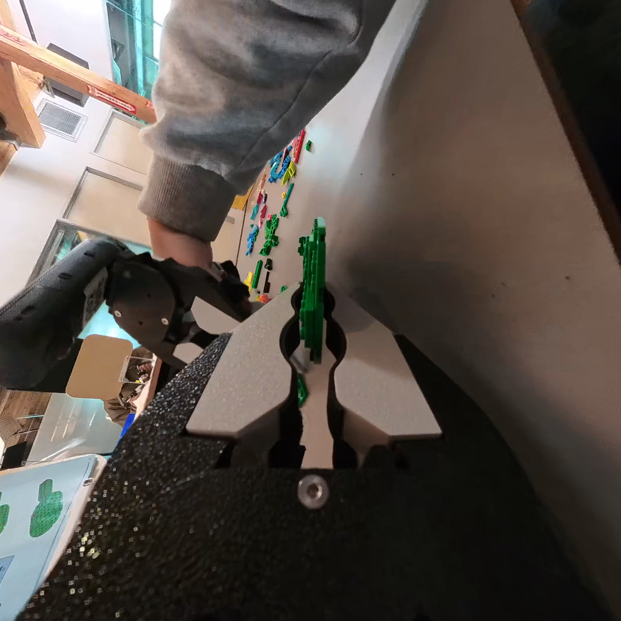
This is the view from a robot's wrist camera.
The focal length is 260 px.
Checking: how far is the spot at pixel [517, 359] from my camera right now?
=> 8.9 cm
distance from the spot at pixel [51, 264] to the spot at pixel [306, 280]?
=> 464.6 cm
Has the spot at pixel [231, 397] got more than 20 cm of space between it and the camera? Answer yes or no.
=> no
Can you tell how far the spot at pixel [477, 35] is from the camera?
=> 13.5 cm
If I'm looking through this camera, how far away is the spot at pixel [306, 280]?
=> 11.0 cm
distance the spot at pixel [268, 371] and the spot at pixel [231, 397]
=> 1.3 cm
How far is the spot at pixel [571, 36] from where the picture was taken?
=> 9.7 cm
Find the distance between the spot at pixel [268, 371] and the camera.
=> 8.0 cm
